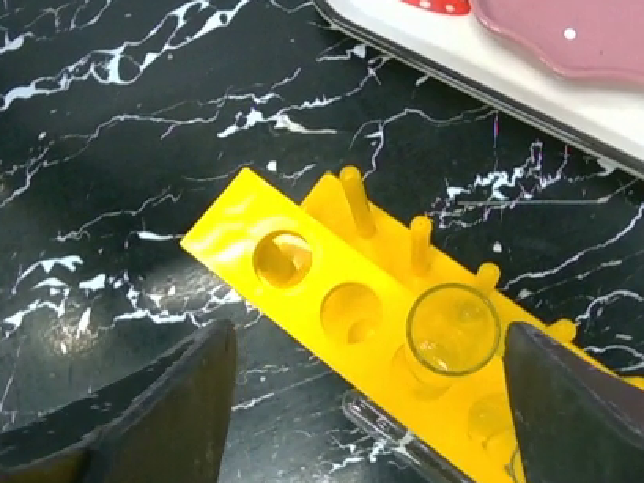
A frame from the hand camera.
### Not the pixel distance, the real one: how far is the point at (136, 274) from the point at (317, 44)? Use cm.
16.0

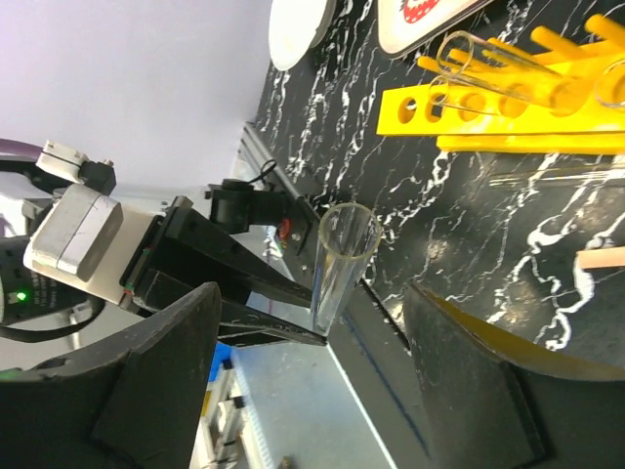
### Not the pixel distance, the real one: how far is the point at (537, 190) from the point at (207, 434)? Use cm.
104.1

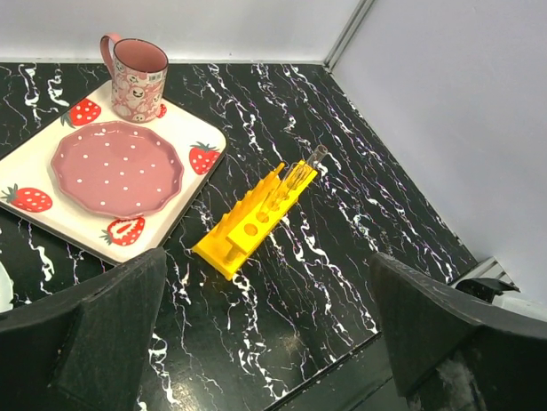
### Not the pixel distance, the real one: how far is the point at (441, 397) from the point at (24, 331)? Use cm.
9.4

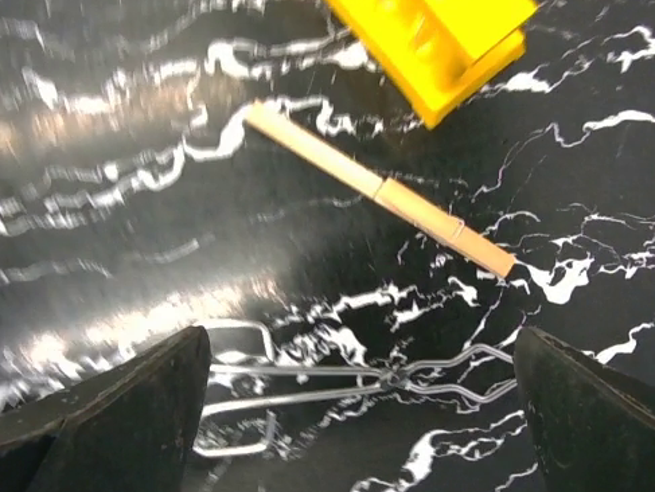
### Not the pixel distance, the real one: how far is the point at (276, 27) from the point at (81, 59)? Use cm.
11.3

